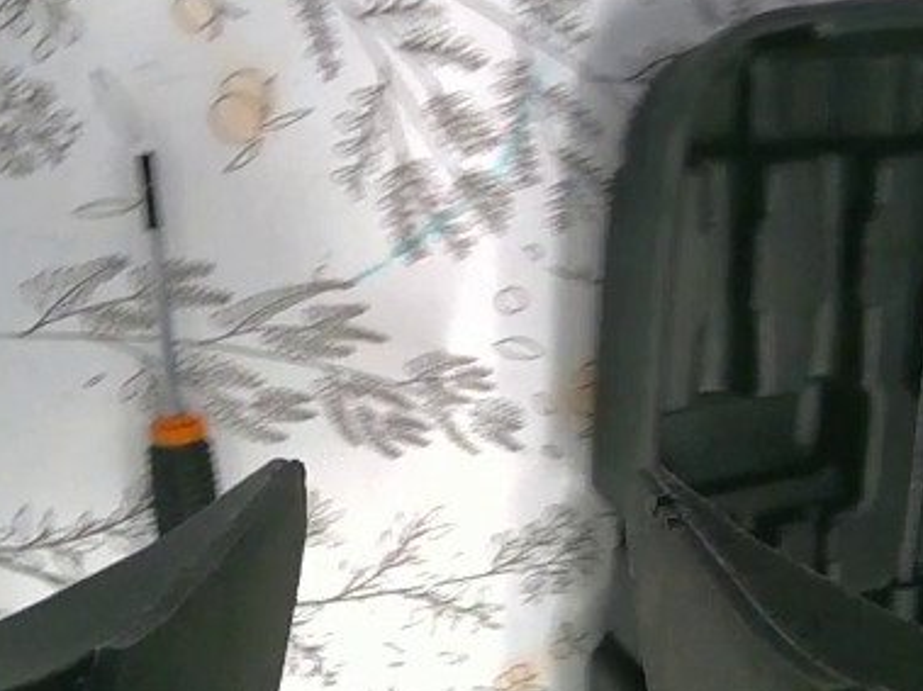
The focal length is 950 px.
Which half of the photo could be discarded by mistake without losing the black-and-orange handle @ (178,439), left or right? Right
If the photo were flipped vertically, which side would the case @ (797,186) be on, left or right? Right
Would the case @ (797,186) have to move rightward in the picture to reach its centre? No
